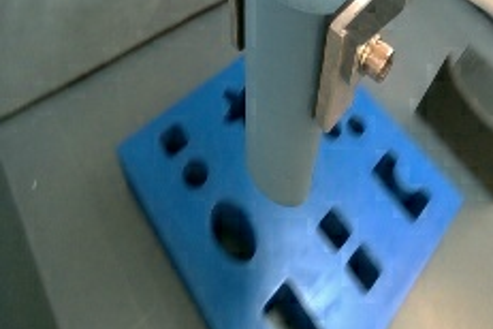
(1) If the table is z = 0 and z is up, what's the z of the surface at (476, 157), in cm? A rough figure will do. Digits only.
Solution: 2
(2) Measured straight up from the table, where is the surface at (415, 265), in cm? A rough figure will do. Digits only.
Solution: 5
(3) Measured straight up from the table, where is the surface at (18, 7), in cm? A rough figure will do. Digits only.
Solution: 6
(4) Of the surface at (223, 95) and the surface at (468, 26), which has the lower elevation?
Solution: surface at (468, 26)
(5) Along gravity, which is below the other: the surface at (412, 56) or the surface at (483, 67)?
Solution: surface at (412, 56)
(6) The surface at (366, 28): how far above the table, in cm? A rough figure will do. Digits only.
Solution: 24
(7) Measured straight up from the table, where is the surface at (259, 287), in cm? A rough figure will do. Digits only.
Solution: 5
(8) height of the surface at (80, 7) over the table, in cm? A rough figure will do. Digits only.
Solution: 4
